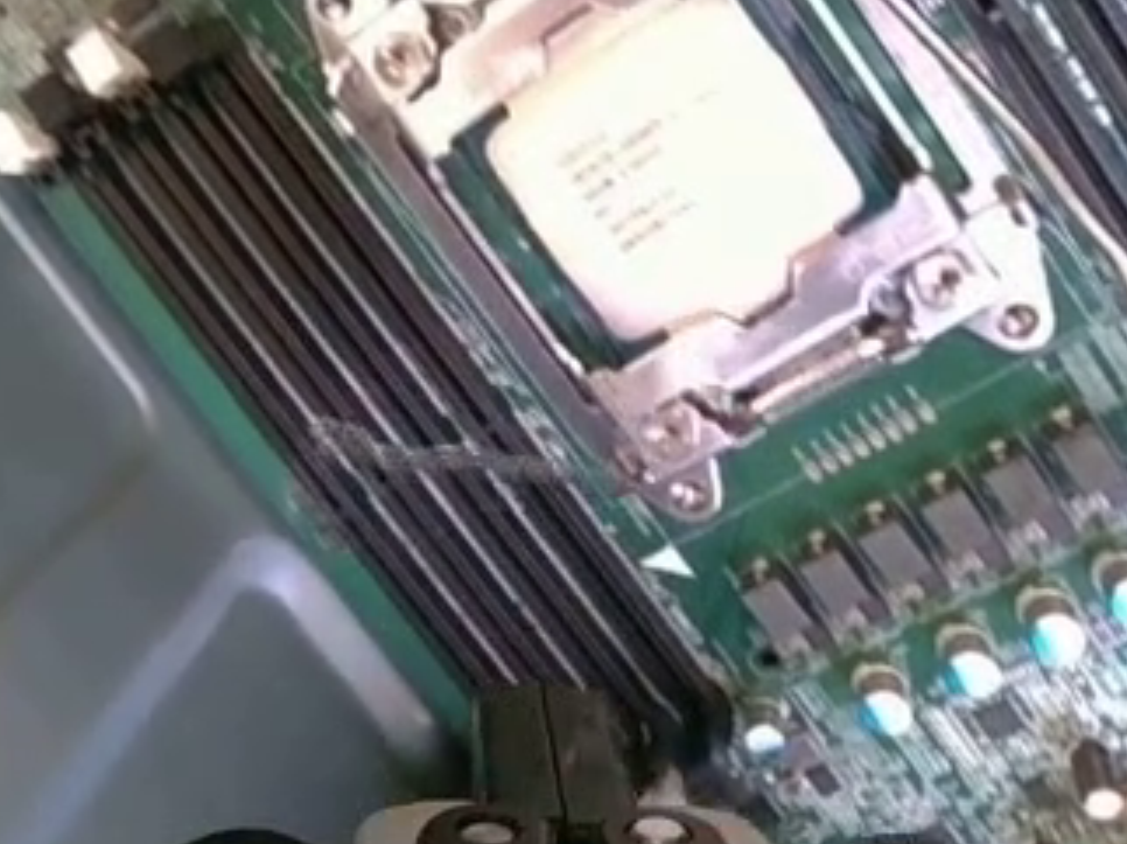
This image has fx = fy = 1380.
Seen from the camera, which direction should I sweep my arm to get from the metal-framed socket over to the cpu: right or left?
1: right
2: left
1
Someone sees this photo reflected in a mirror. Which half, right or left, should they look at to find the metal-framed socket?
1: left
2: right
2
